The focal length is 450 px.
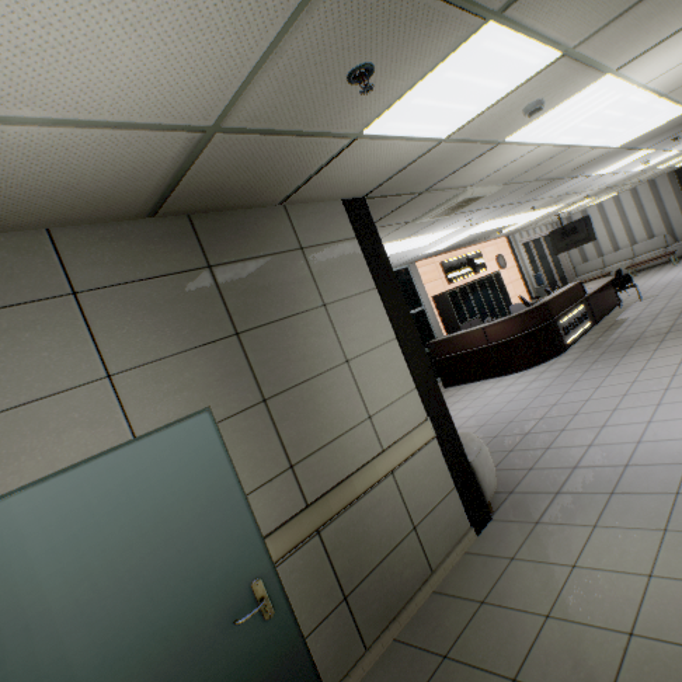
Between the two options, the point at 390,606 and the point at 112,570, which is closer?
the point at 112,570

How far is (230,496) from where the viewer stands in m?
2.59

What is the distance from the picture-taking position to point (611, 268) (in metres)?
17.9

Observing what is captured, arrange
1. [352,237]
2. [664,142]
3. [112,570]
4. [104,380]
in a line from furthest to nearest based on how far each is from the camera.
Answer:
[664,142] → [352,237] → [104,380] → [112,570]

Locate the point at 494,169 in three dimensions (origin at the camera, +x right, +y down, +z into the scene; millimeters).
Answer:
(1786, -1992, 5042)

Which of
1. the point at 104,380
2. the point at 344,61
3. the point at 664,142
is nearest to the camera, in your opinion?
the point at 344,61

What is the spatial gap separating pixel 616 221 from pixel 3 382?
21.2m

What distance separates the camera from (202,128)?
2.12 metres

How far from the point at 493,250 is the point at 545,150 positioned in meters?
11.0

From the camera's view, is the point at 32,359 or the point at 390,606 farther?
the point at 390,606

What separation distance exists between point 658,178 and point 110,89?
20.6 metres

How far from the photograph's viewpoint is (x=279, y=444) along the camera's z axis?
3.09 meters

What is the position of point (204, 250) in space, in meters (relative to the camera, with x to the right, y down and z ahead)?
(-0.91, -0.61, 3.08)

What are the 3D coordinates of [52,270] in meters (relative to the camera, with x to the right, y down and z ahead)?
(-1.54, -0.38, 2.51)

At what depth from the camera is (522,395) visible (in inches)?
304

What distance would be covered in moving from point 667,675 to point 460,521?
1.92 m

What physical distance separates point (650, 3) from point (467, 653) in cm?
407

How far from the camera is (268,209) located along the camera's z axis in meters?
3.50

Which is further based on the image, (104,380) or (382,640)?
(382,640)

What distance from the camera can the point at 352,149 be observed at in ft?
9.75

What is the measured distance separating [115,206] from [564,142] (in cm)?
486

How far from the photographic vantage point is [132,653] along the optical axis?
2.20 metres

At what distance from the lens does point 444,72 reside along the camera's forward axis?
238cm
